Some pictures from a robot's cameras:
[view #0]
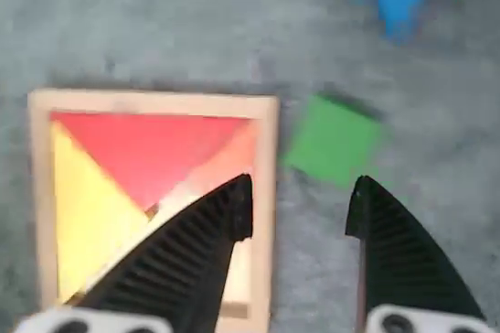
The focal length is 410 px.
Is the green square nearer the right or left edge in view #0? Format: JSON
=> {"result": "right"}
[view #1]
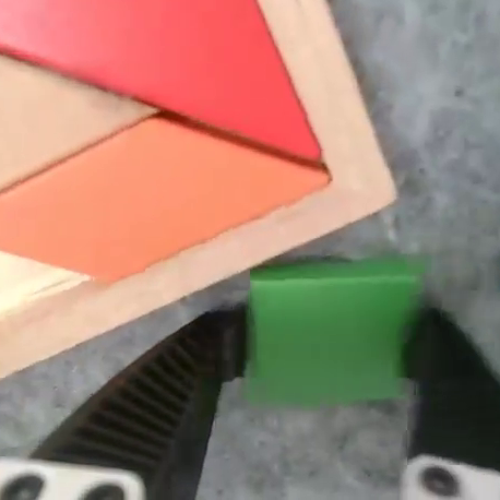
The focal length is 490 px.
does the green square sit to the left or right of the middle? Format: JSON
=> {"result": "right"}
